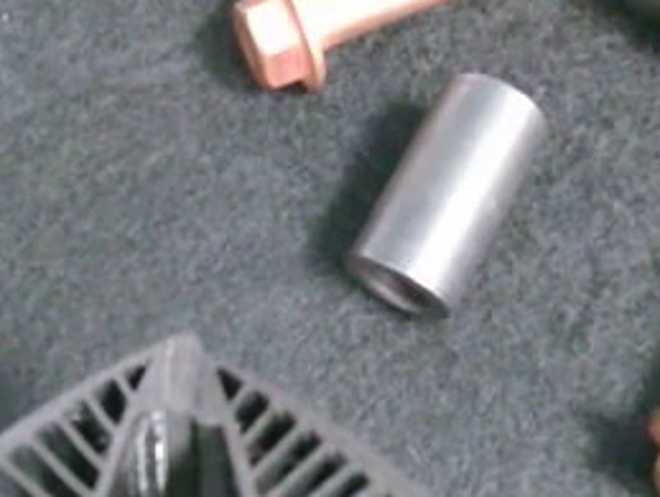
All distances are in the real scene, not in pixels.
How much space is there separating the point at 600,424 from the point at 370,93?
0.062 m

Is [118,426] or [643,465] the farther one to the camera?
[643,465]

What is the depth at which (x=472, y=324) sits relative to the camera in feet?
0.564

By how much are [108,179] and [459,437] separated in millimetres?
67

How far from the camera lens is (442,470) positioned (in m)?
0.165

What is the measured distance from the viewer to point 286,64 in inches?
7.04

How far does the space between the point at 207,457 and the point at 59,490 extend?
18 millimetres

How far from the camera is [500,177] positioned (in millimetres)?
165

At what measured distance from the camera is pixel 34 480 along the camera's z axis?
4.34 inches

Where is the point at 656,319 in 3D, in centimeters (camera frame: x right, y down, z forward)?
(4.7, 1.0, 17.2)

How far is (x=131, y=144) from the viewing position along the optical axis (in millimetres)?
183

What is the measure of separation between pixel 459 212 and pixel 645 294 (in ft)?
0.106

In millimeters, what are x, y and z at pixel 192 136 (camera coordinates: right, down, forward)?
(-22, -18, 184)

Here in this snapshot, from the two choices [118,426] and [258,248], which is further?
[258,248]

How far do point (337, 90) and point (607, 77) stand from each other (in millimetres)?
43

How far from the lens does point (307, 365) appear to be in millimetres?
170

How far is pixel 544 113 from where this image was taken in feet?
0.603

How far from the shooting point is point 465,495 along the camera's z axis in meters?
0.163

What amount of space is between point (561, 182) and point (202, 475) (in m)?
0.083

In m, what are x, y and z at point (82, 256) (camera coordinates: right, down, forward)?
(-0.038, 0.001, 0.177)
